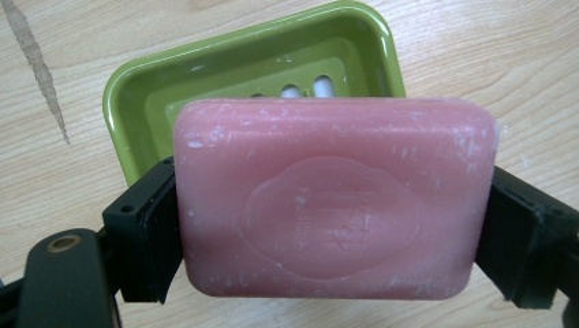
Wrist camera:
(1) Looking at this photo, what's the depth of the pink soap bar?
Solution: about 6.6 cm
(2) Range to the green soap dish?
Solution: about 14.4 cm
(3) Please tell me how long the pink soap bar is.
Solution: about 7.2 cm
